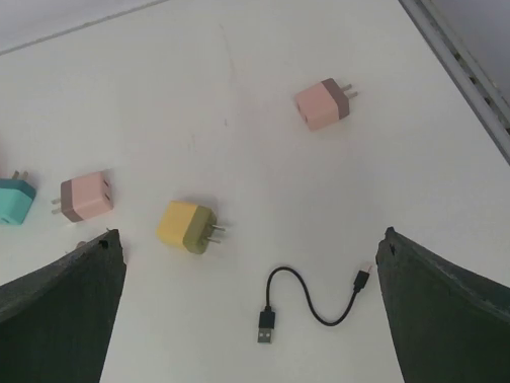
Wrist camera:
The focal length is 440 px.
**Determine if the end effector, advanced 34 cm along its pointing direction, would still be short of the mint-green USB plug seen at column 9, row 201. (Y/N)**
N.

**What distance along the pointing axis separates the jaws from the yellow plug seen at column 187, row 224? (Unit: cm)**
14.6 cm.

**Sideways move to line up with the yellow plug seen at column 187, row 224, please. (Unit: cm)**
Left by 6.0 cm.

**The mint-green USB plug seen at column 9, row 201, left or right of the fingertips, and how much? (Unit: cm)**
Left by 25.9 cm.

